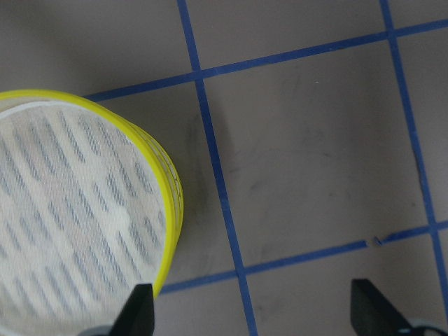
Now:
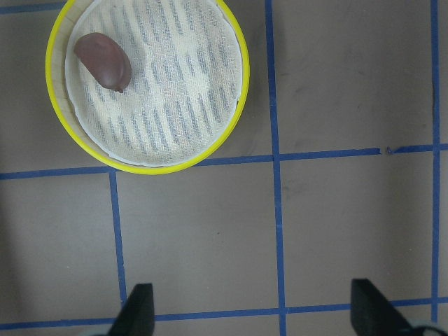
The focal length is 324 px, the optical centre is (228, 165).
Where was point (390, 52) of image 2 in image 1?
[356, 125]
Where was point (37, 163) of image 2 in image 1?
out of view
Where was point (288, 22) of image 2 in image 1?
[228, 108]
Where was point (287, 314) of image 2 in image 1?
out of view
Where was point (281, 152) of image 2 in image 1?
[245, 264]
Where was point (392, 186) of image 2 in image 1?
[389, 284]
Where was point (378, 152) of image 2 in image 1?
[364, 245]
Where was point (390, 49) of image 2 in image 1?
[355, 121]
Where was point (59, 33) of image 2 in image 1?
out of view
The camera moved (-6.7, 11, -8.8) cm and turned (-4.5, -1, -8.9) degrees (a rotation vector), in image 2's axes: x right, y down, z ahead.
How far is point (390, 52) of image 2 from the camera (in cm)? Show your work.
Match in image 1: (356, 125)
Lens distortion: small
Corrected for the turn = (356, 125) rotated by (4.5, 1, 8.9) degrees = (371, 120)
Shift in y = 120 − 52 = 68 px
Pixels from centre = 120 − 165 = -45 px
Depth = (focal length × move down − pixels from centre × move ahead) / shift = (324 × 11 − (-45) × (-8.8)) / 68 = (3564 − 396) / 68 = 3168 / 68 = 46.6 cm
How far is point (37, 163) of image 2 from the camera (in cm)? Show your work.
Match in image 1: out of view, so can't triangulate
Depth ≈ 48.0 cm
